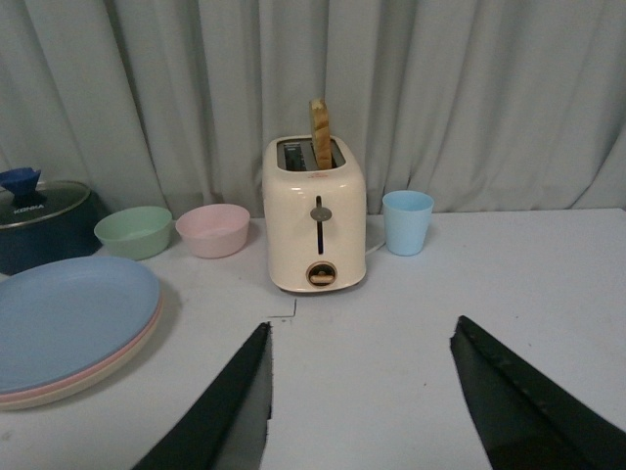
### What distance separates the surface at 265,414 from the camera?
94 millimetres

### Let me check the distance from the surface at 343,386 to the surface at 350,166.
260 millimetres

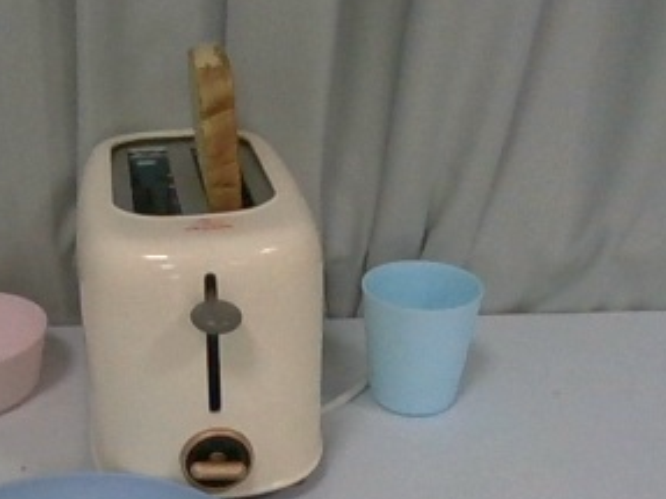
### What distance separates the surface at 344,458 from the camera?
570 millimetres

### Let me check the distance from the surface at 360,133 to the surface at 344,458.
228 millimetres

